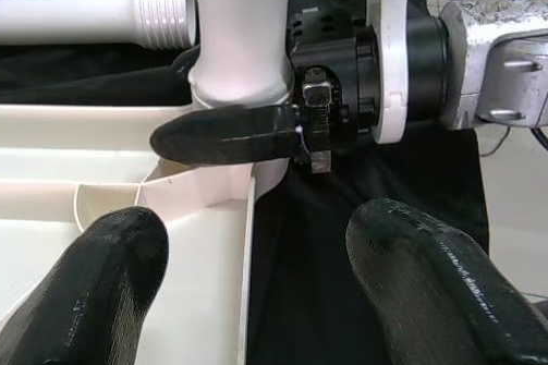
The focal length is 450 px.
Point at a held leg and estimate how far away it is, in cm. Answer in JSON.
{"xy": [243, 9], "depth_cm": 18.0}
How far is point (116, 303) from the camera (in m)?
0.068
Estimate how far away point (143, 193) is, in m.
0.211
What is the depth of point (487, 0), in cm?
18.4
